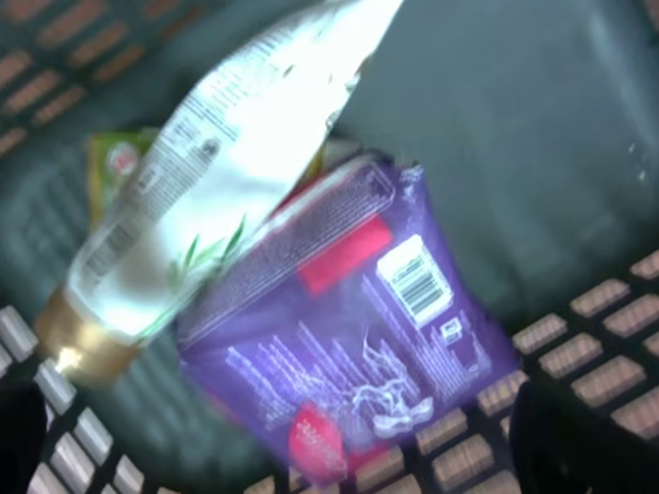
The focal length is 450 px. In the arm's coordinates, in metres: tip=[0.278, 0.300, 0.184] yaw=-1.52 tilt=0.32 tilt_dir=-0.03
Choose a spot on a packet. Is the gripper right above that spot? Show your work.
Packet: pixel (341, 343)
Going straight down, the gripper lands at: (263, 305)
Error right in the picture ≈ 0.031 m
Error up in the picture ≈ -0.017 m
Picture right, in the arm's axes = (cos(yaw), sin(yaw)) = (cos(-1.52), sin(-1.52)) = (0.051, -0.999)
Picture up, in the arm's axes = (-sin(yaw), cos(yaw)) = (0.999, 0.051)
Move = error right * picture right + error up * picture up = 0.031 * (0.051, -0.999) + (-0.017) * (0.999, 0.051) = (-0.015, -0.032) m
New position = tip + move = (0.278, 0.300) + (-0.015, -0.032) = (0.263, 0.268) m
Length of the move = sqrt((-0.015)^2 + (-0.032)^2) = 0.035 m
Lined up (within 0.02 m)? 0.035 >= 0.02, so no
